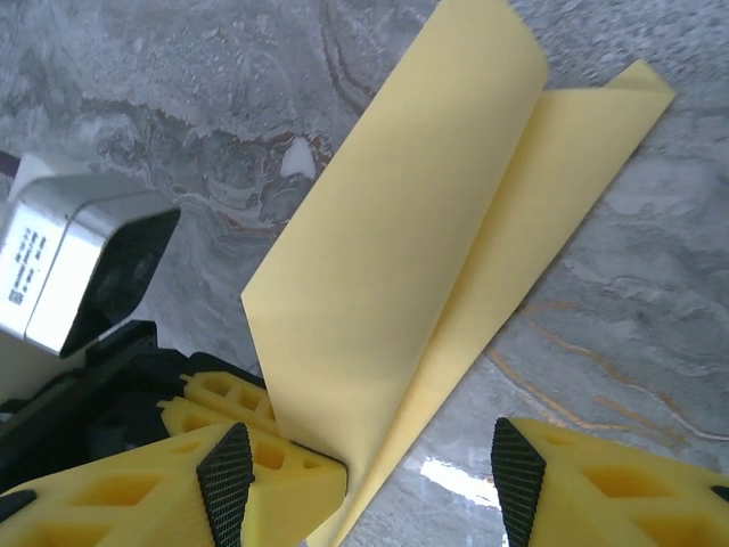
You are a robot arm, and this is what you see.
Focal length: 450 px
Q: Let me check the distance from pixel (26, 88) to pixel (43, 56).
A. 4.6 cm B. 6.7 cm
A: A.
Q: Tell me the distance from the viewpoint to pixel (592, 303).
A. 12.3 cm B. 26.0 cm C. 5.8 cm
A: A.
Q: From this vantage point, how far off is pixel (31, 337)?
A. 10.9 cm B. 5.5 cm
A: A.
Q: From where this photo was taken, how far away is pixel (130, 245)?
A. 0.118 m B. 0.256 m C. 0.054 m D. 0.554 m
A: A.
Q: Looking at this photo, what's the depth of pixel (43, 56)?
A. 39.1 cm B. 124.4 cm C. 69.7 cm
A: A.
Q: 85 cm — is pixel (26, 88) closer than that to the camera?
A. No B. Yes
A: B.
